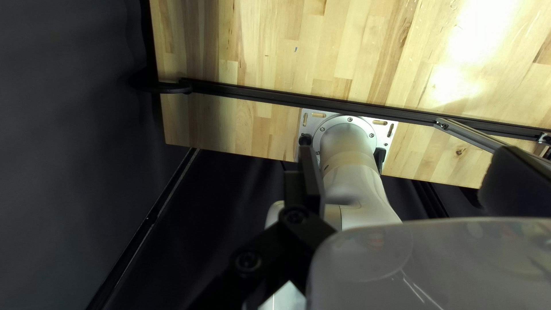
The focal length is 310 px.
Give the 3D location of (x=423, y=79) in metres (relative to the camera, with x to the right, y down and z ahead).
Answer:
(0.261, -0.140, 0.539)

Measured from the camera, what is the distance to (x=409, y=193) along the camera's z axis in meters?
0.967

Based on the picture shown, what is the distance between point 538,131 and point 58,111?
0.820m

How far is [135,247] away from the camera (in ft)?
2.479

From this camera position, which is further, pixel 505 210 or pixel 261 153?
pixel 261 153

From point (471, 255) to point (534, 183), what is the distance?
76mm

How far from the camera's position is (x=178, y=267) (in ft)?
2.510

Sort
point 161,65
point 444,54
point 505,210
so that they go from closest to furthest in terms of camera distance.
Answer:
point 505,210, point 444,54, point 161,65

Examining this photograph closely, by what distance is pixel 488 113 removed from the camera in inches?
22.02

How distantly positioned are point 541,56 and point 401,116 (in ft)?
0.756

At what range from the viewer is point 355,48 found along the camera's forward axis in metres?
0.523

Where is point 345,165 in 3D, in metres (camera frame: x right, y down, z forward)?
(0.104, 0.009, 0.452)

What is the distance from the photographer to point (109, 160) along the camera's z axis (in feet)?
2.000

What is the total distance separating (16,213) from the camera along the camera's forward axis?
419 millimetres

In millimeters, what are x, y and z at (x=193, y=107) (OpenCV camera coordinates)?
(-166, -105, 619)

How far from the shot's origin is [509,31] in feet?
1.589

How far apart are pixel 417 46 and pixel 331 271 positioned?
541 mm

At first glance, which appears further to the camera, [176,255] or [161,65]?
[176,255]

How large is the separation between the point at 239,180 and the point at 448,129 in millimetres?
639

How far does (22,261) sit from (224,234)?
0.473 meters

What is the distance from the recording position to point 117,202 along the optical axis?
0.663 metres

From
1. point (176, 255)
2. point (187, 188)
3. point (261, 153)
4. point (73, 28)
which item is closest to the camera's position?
point (73, 28)

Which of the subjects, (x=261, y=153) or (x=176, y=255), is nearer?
(x=261, y=153)
